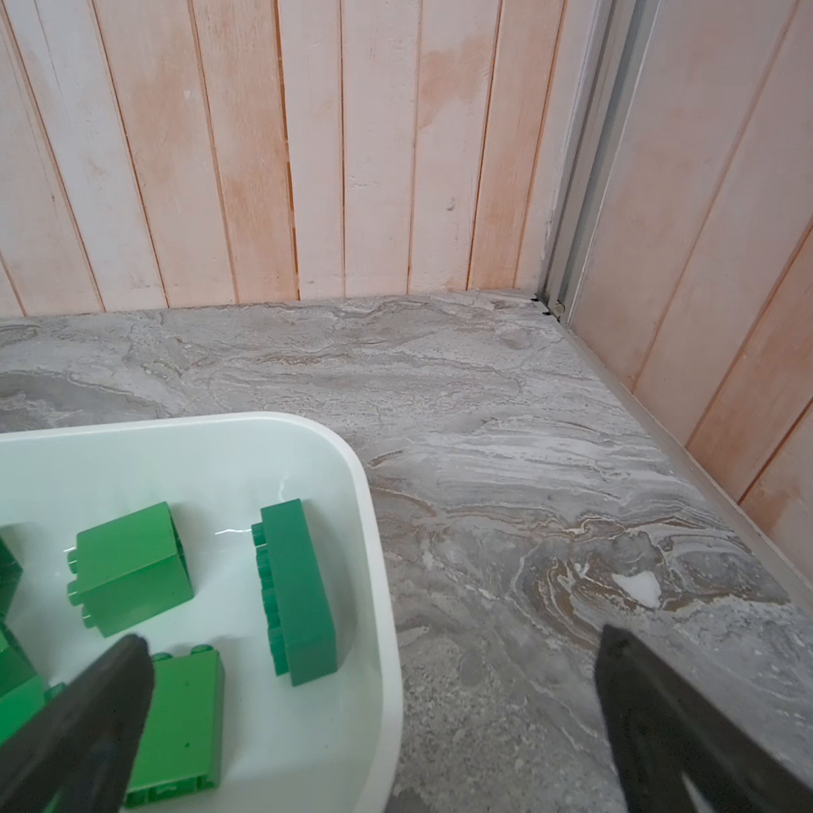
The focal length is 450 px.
Operator: where is the green brick at pixel 301,628 relative to the green lego at pixel 125,557 in camera left/right, up/down, forward/back terms?
a. 3 in to the left / 1 in down / 1 in back
b. 3 in to the right / 1 in down / 1 in back
Robot: b
Operator: Is a finger opening of 1.9 in wide enough for the green brick at pixel 301,628?
a. Yes
b. No
Robot: a
